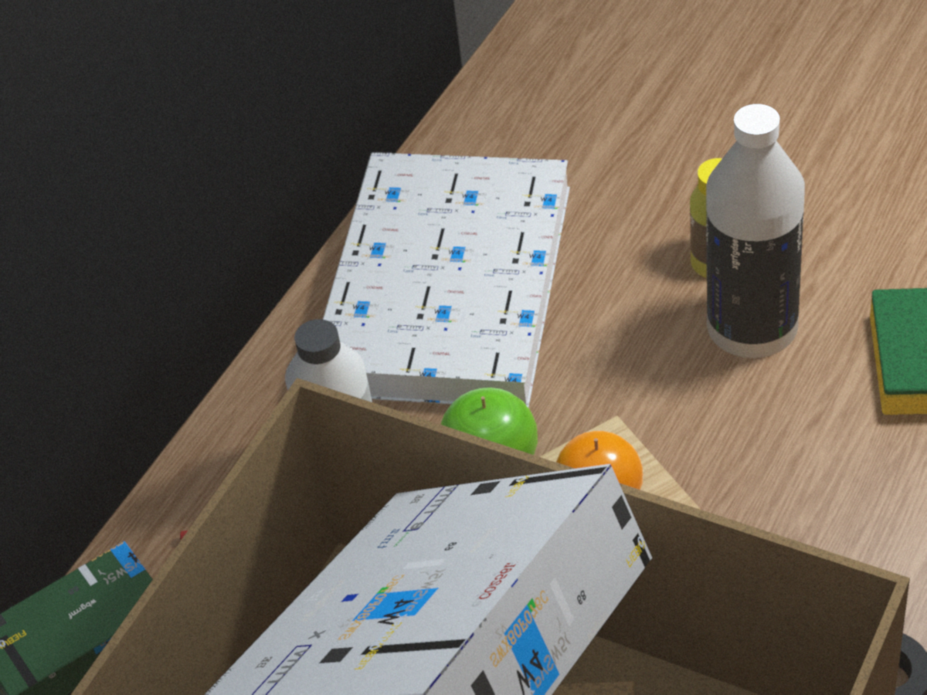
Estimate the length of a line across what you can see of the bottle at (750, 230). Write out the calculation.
Physical size ≈ 6.7 cm
Endpoints: (706, 230), (802, 230)
Size in the image = 802 − 706 = 96 px
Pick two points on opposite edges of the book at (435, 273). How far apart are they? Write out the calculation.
Physical size ≈ 16.6 cm
Endpoints: (342, 256), (549, 294)
Size in the image = √((549 − 342)² + (294 − 256)²) = 210 px
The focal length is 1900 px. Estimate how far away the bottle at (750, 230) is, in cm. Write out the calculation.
Depth = focal length × physical size / size in the image = 1900 × 6.7 / 96 = 132.6 cm
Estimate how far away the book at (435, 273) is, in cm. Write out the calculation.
Depth = focal length × physical size / size in the image = 1900 × 16.6 / 210 = 150.2 cm
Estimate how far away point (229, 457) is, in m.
1.392
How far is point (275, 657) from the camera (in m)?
1.032
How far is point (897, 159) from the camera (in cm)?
153.5
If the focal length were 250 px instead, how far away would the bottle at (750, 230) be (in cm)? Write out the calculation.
Depth = focal length × physical size / size in the image = 250 × 6.7 / 96 = 17.4 cm
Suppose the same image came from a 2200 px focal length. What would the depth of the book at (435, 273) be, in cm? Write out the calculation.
Depth = focal length × physical size / size in the image = 2200 × 16.6 / 210 = 173.9 cm
